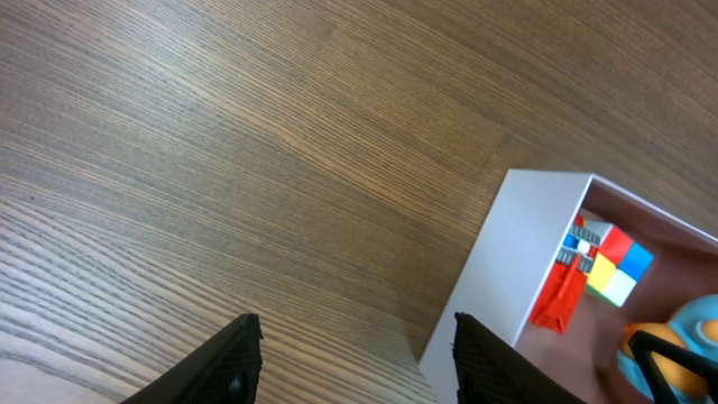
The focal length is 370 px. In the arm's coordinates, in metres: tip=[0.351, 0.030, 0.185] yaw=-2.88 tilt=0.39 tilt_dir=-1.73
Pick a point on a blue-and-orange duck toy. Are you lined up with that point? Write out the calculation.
Blue-and-orange duck toy: pixel (689, 330)
Where the gripper would land: (316, 220)
Gap right in the image: about 0.275 m
Gap up in the image: about -0.076 m
Image right, in the arm's axes = (cos(yaw), sin(yaw)) = (cos(-2.88), sin(-2.88)) = (-0.966, -0.259)
Image up, in the arm's axes = (-sin(yaw), cos(yaw)) = (0.259, -0.966)
Move = gap right * image right + gap up * image up = 0.275 * (-0.966, -0.259) + (-0.076) * (0.259, -0.966) = (-0.285, 0.002) m
Goal = tip + move = (0.351, 0.030) + (-0.285, 0.002) = (0.066, 0.032) m
Distance to move = sqrt((-0.285)^2 + 0.002^2) = 0.285 m
Lined up (within 0.02 m)? 0.285 >= 0.02, so no
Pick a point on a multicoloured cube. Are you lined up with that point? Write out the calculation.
Multicoloured cube: pixel (624, 259)
Where the gripper would land: (316, 220)
Gap right in the image: about 0.237 m
Gap up in the image: about -0.026 m
Image right, in the arm's axes = (cos(yaw), sin(yaw)) = (cos(-2.88), sin(-2.88)) = (-0.966, -0.259)
Image up, in the arm's axes = (-sin(yaw), cos(yaw)) = (0.259, -0.966)
Move = gap right * image right + gap up * image up = 0.237 * (-0.966, -0.259) + (-0.026) * (0.259, -0.966) = (-0.236, -0.036) m
Goal = tip + move = (0.351, 0.030) + (-0.236, -0.036) = (0.115, -0.006) m
Distance to move = sqrt((-0.236)^2 + (-0.036)^2) = 0.239 m
Lined up (within 0.02 m)? 0.239 >= 0.02, so no
